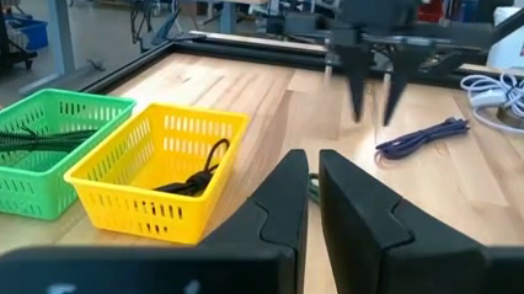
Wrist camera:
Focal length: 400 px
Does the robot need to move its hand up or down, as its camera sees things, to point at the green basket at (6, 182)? Down
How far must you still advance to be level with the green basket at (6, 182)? ~0.180 metres
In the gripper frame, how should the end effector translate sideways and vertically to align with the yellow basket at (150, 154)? Left 0.149 metres, then down 0.144 metres
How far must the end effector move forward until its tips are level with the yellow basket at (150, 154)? ~0.286 metres
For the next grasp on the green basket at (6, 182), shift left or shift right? Left
